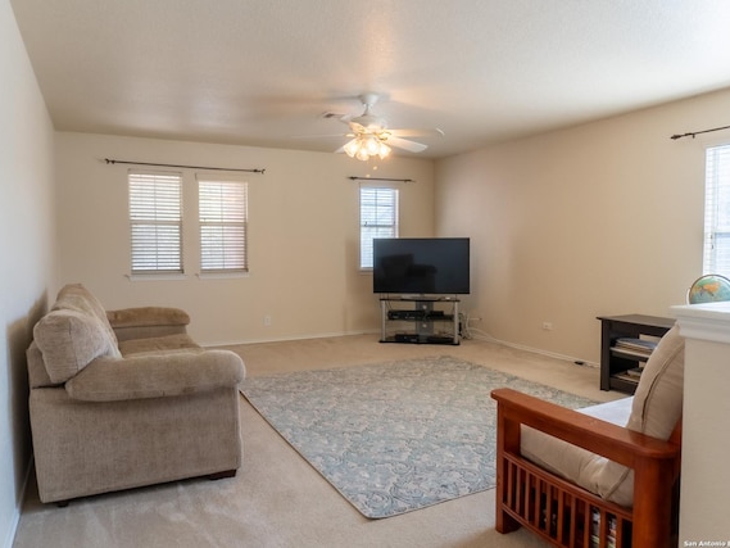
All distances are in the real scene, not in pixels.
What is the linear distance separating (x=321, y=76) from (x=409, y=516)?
9.63 feet

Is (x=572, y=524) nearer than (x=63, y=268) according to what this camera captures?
Yes

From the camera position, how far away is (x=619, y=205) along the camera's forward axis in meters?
4.78

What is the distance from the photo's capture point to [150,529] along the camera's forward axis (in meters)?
2.21

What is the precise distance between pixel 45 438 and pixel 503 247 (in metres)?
5.07

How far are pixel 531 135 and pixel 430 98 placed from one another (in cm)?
196

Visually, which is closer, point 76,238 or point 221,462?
point 221,462

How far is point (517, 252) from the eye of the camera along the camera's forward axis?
19.7 feet

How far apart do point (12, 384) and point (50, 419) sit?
246 mm

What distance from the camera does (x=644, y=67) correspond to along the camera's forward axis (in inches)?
137

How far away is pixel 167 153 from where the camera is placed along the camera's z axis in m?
5.99

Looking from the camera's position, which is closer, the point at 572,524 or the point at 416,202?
the point at 572,524

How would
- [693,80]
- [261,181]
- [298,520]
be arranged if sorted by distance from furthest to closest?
[261,181], [693,80], [298,520]

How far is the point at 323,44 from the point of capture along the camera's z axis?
314 centimetres

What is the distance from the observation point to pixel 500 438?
2088 mm

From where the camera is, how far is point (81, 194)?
18.6 ft

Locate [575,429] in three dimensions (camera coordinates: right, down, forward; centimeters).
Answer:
(72, 53, 172)

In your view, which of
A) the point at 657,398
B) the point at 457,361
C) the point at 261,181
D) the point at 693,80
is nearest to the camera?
the point at 657,398

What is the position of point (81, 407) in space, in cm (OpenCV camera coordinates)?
(-130, 61, 240)

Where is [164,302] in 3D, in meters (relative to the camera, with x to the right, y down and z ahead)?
(-2.33, 0.33, 6.07)

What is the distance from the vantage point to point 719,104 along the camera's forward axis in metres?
3.96

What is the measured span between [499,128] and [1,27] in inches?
170

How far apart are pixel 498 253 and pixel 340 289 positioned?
214cm
